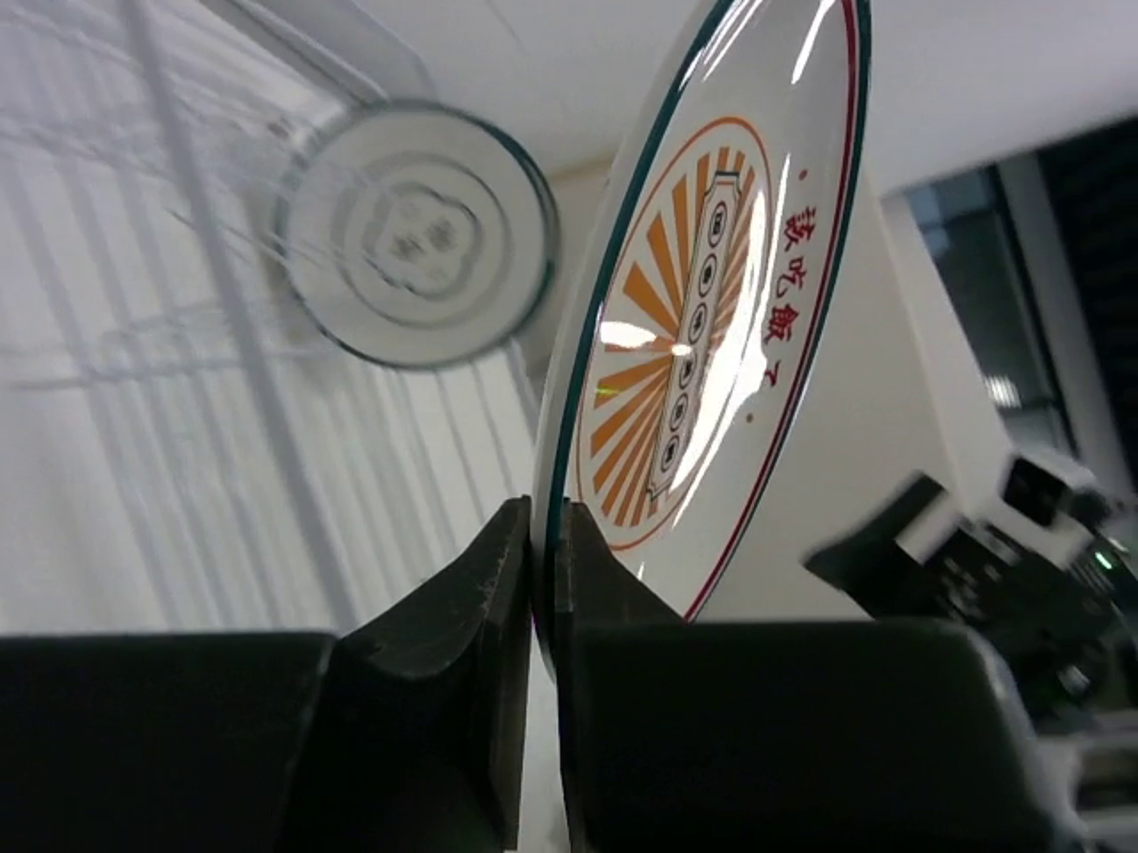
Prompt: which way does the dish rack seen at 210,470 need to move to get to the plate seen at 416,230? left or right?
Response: Right.

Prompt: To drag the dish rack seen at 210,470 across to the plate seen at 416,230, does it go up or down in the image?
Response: Up.

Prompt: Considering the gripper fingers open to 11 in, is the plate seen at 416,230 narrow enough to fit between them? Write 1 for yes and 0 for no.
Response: 1

